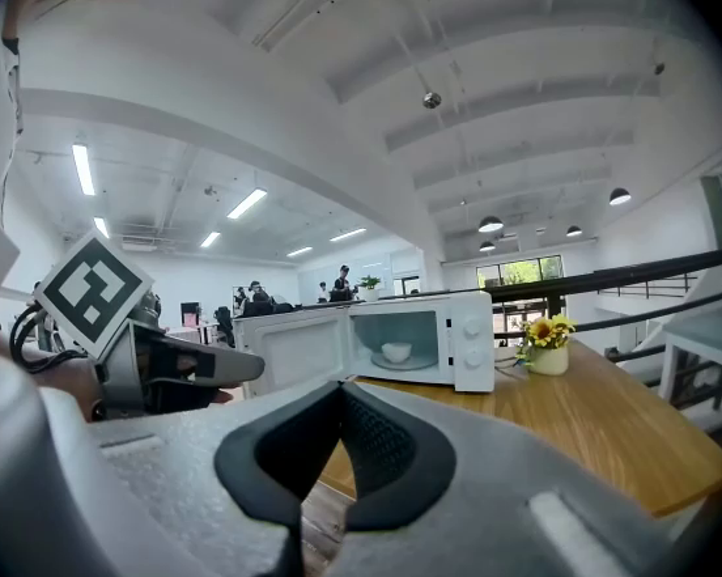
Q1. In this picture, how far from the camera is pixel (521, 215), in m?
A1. Close to 4.937 m.

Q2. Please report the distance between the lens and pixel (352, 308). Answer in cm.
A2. 65.1 cm, roughly.

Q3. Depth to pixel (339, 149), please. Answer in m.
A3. About 2.017 m from the camera.

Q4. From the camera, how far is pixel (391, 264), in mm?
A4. Close to 5689 mm.

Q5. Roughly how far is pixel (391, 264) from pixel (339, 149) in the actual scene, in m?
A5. I get 3.951 m.

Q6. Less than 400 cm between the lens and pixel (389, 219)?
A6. Yes

